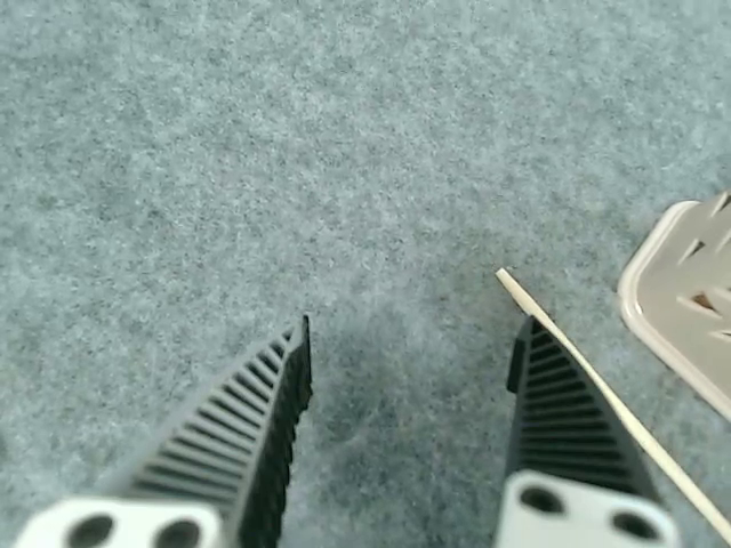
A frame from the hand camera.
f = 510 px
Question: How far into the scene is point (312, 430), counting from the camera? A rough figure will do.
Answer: It's 0.17 metres away.

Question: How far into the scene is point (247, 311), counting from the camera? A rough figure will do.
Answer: It's 0.17 metres away.

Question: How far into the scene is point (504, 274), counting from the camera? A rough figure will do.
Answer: It's 0.20 metres away.

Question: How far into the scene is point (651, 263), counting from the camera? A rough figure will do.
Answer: It's 0.20 metres away.

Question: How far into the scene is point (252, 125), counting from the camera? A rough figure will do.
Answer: It's 0.19 metres away.

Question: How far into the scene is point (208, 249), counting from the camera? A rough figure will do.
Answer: It's 0.17 metres away.

